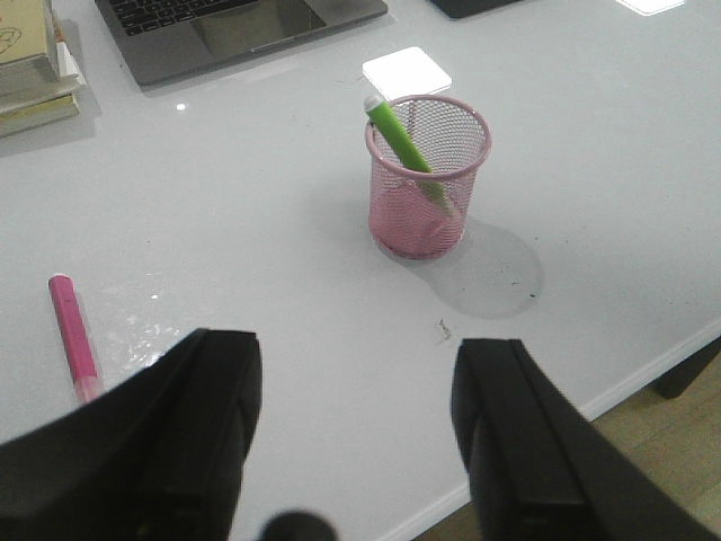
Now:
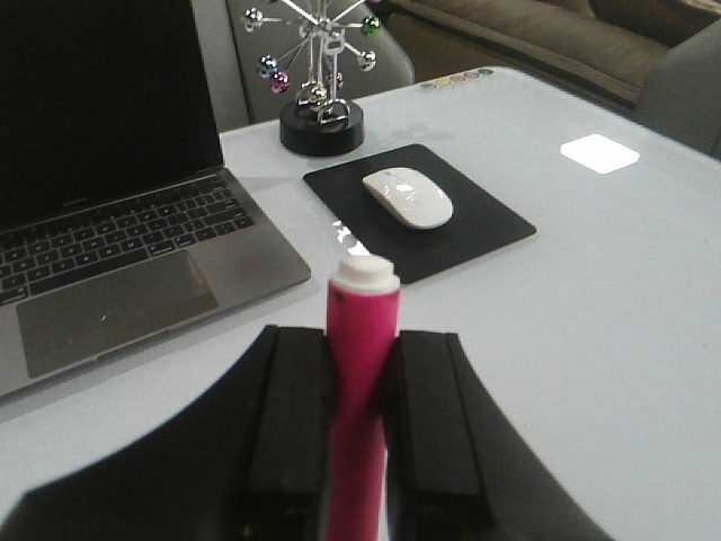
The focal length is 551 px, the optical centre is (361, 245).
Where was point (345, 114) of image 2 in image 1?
out of view
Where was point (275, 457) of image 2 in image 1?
on the gripper
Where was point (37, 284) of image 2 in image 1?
[198, 10]
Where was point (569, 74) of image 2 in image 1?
out of view
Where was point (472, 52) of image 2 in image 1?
out of view
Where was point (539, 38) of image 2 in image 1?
out of view
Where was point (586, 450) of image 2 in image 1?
[571, 103]
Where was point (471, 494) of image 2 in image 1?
on the gripper
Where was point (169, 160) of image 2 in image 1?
out of view
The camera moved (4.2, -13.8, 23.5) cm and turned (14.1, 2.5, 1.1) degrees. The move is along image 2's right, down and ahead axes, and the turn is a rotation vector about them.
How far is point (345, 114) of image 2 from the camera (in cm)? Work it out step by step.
Match in image 1: out of view, so can't triangulate
Estimated depth: about 67.1 cm
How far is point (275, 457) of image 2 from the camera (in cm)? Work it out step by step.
Match in image 1: it moves with the camera, so can't triangulate
Estimated depth: about 7.8 cm
